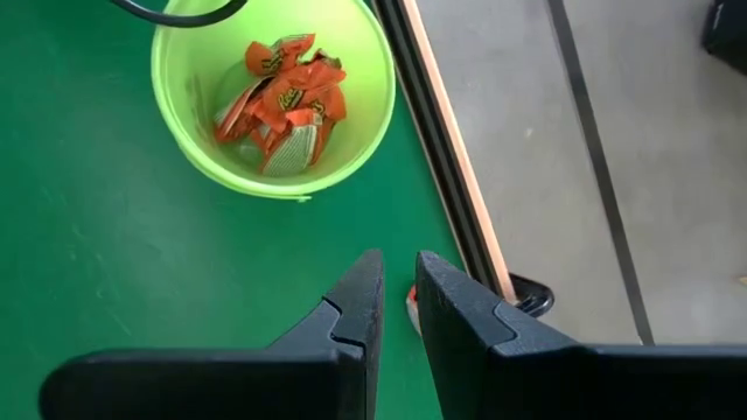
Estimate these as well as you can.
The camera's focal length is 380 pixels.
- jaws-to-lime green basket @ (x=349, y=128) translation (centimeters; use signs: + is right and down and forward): [-2.8, -0.8, 21.4]
